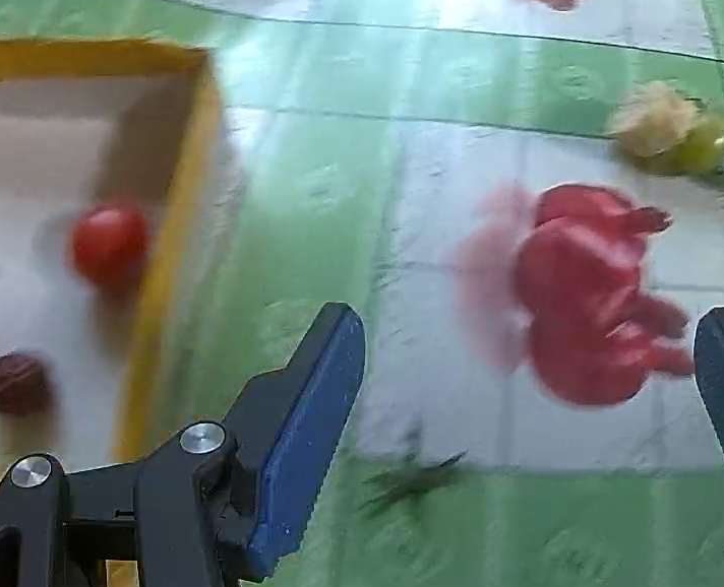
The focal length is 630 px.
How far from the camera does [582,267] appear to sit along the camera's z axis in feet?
0.700

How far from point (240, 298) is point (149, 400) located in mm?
63

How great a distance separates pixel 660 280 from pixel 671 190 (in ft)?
0.142

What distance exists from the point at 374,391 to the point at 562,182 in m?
0.109

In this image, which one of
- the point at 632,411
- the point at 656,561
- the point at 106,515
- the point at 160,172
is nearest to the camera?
the point at 106,515

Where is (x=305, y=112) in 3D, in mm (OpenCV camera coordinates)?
(-26, -75, 259)

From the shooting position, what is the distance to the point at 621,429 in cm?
18.6

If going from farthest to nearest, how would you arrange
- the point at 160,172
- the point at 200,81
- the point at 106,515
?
1. the point at 160,172
2. the point at 200,81
3. the point at 106,515

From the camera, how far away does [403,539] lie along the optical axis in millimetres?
179

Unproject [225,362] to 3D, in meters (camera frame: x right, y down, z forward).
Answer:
(-0.047, 0.024, 0.211)

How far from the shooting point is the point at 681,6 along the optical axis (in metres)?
0.272

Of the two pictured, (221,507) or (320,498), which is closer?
(221,507)

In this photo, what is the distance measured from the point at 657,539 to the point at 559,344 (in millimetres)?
73

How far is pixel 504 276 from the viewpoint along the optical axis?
21.5 centimetres

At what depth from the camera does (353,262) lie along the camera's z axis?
0.735ft

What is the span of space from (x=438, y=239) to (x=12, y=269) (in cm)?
17.3

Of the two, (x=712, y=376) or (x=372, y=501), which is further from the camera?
(x=372, y=501)

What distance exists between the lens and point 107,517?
0.265ft

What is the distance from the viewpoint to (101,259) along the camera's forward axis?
8.00 inches

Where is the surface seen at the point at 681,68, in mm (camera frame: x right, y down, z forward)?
(148, -104, 252)

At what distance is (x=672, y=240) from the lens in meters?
0.214

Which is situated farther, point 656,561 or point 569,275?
point 569,275

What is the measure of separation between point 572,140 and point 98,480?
218mm
